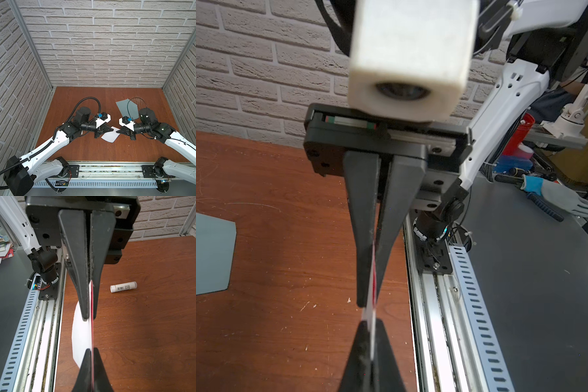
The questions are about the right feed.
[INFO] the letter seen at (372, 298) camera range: 9.2 centimetres
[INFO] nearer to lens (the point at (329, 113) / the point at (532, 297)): the point at (329, 113)
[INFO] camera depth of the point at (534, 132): 113.4 centimetres
